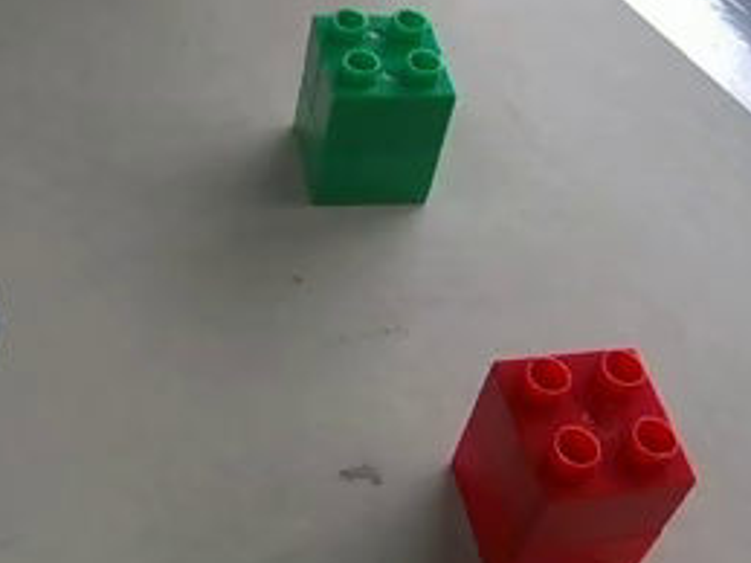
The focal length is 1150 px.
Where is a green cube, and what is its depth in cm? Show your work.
Position in the image: (378, 100)
Edge pixels: (375, 15), (375, 201)
Size in the image = 201 − 15 = 186 px
Physical size ≈ 4.6 cm
Depth = focal length × physical size / size in the image = 1150 × 4.6 / 186 = 28.4 cm
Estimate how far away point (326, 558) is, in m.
0.220
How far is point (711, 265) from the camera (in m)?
0.288
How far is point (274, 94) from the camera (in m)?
0.316
